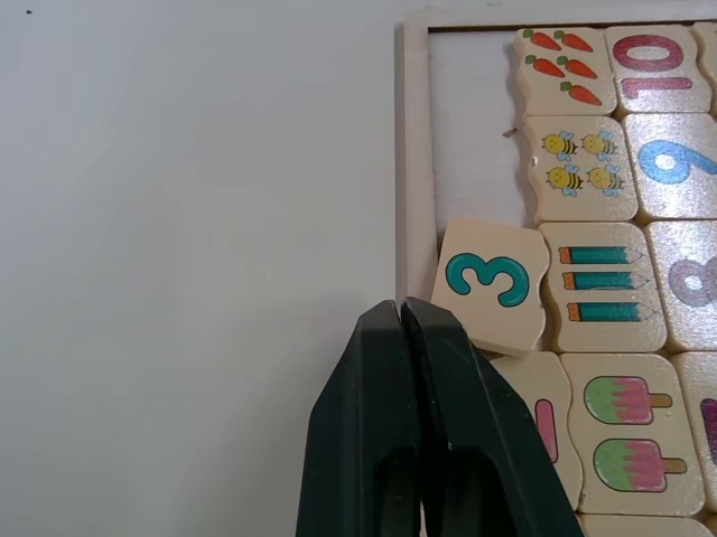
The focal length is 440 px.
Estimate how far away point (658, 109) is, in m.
0.133
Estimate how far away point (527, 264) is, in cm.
11.7
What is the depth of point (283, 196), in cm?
13.2
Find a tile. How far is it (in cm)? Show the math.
Pixel: (491, 263)
Opposite edges: (437, 275), (539, 296)
Apparent span = √((539 - 437)² + (296 - 275)²) = 104 px
Physical span ≈ 2.7 cm
Depth = focal length × physical span / apparent span = 440 × 2.7 / 104 = 11.4 cm
